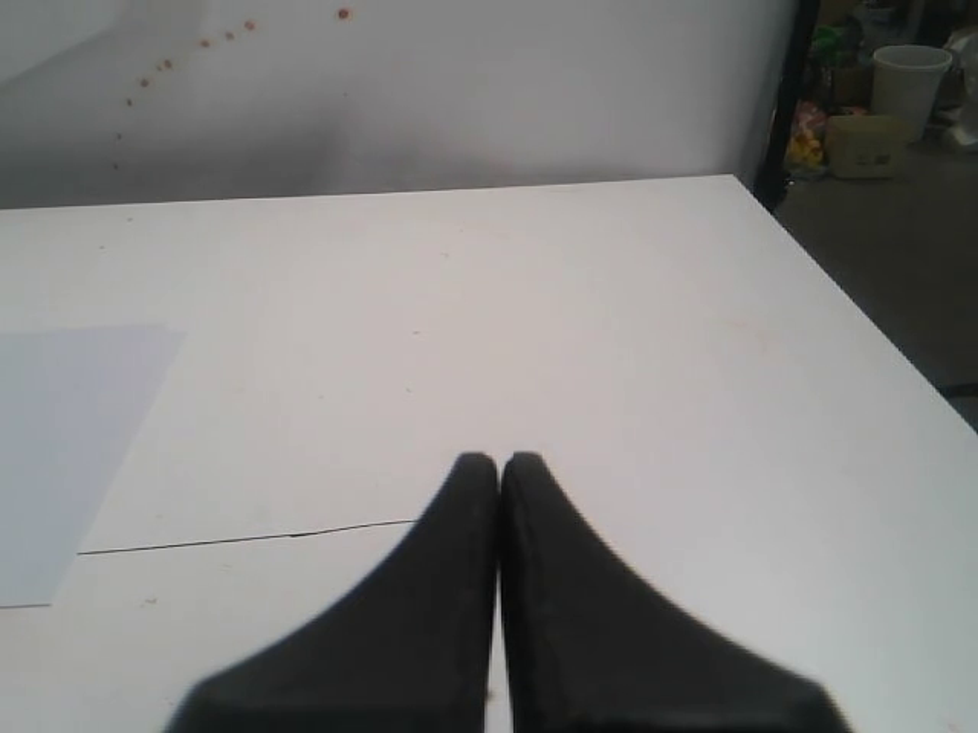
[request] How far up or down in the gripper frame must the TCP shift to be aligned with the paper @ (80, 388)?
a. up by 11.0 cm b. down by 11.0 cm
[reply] b.
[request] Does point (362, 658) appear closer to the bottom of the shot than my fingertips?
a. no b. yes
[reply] b.
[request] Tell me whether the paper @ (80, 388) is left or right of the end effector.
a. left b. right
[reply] a.
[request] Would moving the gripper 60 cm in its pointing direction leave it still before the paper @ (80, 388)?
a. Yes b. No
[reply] b.
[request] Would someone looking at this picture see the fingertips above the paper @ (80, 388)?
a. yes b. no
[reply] b.
